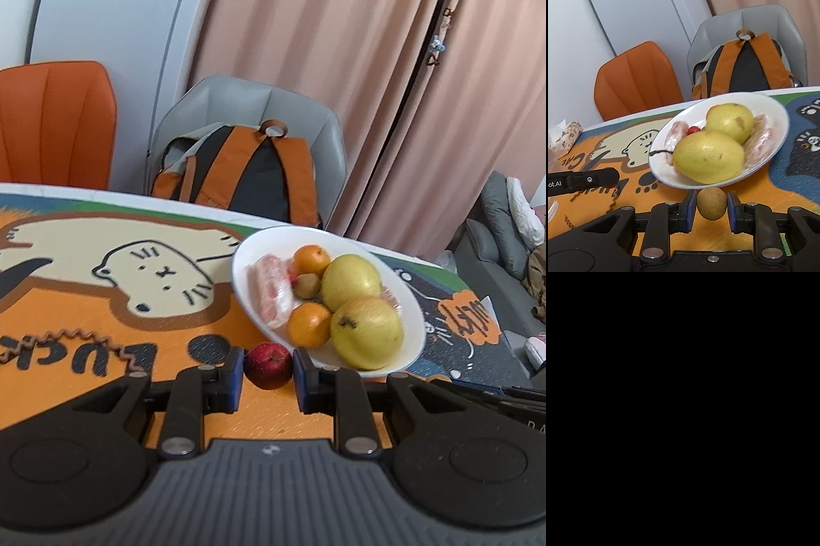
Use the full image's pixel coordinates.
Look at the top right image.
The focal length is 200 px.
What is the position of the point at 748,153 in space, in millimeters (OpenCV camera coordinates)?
(78, 21, 237)

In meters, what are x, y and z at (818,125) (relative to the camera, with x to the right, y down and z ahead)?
(0.202, -0.018, 0.259)

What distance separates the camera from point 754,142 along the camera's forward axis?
243 millimetres

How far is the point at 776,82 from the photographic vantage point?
556 mm

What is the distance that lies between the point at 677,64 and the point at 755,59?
57.9cm

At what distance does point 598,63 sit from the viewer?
111.3cm

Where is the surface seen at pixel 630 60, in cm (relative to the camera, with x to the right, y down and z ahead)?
(-31.3, -43.0, 107.7)

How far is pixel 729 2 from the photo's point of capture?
1.167 m

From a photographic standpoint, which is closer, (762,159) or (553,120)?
(762,159)

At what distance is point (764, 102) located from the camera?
0.300m

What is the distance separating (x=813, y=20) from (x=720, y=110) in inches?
51.57

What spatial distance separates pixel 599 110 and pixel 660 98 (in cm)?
36.4

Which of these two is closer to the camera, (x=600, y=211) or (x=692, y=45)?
(x=600, y=211)

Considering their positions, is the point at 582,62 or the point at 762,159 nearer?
the point at 762,159

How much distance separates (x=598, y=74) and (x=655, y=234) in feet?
3.944

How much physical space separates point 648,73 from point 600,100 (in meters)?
0.311

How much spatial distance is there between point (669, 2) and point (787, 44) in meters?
0.654

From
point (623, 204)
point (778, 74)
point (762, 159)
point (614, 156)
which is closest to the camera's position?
point (762, 159)

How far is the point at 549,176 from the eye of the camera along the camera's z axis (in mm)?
139

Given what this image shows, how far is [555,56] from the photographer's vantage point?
856mm

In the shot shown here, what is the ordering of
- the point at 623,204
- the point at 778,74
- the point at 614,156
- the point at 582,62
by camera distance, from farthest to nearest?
1. the point at 582,62
2. the point at 778,74
3. the point at 614,156
4. the point at 623,204

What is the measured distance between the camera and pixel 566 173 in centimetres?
15.5

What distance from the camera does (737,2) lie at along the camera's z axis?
1.149m
